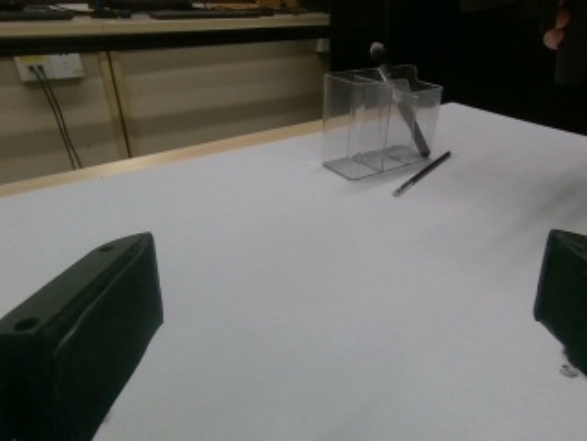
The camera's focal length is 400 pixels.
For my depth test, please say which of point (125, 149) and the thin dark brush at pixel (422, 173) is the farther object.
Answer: Point (125, 149).
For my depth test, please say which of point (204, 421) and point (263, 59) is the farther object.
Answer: Point (263, 59).
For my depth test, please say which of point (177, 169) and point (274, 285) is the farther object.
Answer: Point (177, 169).
